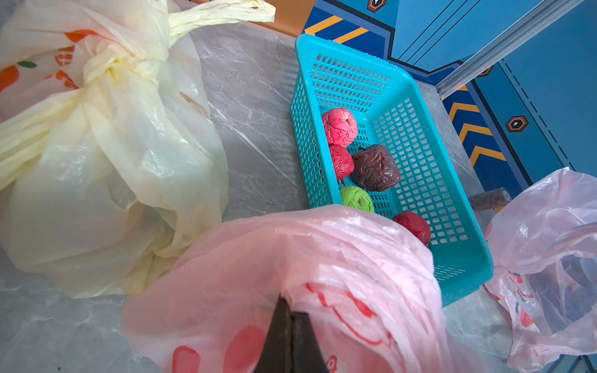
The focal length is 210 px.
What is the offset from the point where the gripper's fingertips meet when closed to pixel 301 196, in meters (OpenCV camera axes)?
(0.013, -0.031, 0.230)

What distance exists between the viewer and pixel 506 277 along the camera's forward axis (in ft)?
1.345

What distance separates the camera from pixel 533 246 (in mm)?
361

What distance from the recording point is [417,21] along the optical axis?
1.726ft

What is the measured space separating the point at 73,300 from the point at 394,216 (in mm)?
443

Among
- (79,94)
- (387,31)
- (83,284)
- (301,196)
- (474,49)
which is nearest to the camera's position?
(79,94)

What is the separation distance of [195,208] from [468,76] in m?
0.908

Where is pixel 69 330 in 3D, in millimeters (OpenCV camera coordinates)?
(-190, 118, 178)

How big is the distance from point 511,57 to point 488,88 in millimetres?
83

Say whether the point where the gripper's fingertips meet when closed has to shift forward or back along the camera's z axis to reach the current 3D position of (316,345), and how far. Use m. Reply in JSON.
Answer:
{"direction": "back", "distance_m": 0.031}

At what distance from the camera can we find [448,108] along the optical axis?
758mm

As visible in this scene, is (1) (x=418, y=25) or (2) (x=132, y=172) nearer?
(2) (x=132, y=172)

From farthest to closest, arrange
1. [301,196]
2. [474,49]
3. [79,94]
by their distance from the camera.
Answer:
[474,49] > [301,196] > [79,94]

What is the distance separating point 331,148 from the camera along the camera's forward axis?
1.055ft

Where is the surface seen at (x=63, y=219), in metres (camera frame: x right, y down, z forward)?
(-0.139, 0.020, 0.126)

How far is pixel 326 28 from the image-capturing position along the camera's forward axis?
1.636 ft

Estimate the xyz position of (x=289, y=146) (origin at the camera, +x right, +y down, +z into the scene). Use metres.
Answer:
(-0.006, -0.057, 0.350)

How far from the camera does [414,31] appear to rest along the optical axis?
0.549 meters

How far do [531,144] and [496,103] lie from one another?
0.490 ft

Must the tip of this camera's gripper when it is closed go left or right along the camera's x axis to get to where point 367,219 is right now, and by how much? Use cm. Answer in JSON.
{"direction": "right", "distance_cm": 3.8}

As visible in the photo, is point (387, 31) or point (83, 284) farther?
point (387, 31)

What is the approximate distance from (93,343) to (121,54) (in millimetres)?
223

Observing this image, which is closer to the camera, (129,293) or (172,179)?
(172,179)

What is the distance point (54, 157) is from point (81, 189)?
2.1cm

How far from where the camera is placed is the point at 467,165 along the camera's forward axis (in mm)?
616

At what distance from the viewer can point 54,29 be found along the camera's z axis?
13.9 centimetres

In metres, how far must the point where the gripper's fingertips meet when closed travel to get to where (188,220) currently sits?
0.110
